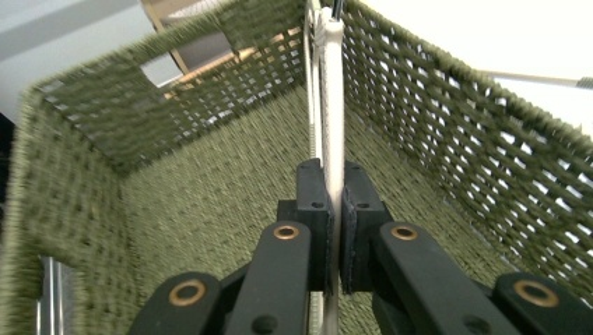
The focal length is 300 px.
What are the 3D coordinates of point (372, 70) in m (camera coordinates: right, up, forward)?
(0.063, 0.081, 0.251)

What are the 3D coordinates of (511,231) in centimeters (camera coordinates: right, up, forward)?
(14.1, -4.2, 19.8)

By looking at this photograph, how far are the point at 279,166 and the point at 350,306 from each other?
0.455ft

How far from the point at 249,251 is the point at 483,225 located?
0.18 m

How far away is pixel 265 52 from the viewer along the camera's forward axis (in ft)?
1.03

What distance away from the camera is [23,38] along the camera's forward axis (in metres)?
1.02

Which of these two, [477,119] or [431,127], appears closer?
[477,119]

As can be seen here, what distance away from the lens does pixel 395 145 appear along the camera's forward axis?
10.82 inches

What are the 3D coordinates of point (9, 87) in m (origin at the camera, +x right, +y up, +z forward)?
(-1.024, 0.287, 1.074)

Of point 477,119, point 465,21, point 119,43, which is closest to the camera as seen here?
point 477,119

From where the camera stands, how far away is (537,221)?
175mm

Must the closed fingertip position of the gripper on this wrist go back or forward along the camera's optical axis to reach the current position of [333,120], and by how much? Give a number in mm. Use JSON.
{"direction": "back", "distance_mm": 27}

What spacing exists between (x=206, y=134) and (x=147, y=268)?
14.9 cm

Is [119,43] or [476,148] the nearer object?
[476,148]

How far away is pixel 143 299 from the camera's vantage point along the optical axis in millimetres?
243

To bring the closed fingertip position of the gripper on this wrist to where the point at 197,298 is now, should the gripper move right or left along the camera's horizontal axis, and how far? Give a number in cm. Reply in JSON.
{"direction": "left", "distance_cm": 2.8}

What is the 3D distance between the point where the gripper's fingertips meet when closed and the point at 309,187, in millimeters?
23

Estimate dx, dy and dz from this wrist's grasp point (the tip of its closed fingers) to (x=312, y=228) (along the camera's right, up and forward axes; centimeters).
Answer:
(-0.5, -0.9, -3.3)

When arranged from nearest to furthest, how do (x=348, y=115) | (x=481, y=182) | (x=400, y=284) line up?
(x=400, y=284) < (x=481, y=182) < (x=348, y=115)

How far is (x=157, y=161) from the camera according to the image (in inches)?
12.91

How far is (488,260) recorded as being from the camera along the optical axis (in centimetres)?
21.3

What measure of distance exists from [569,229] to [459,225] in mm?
77

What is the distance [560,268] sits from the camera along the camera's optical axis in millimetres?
177

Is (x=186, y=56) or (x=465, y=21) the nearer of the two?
(x=465, y=21)

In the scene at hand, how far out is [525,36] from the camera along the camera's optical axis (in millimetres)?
343

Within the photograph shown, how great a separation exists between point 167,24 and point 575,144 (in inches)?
56.49

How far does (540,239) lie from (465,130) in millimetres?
78
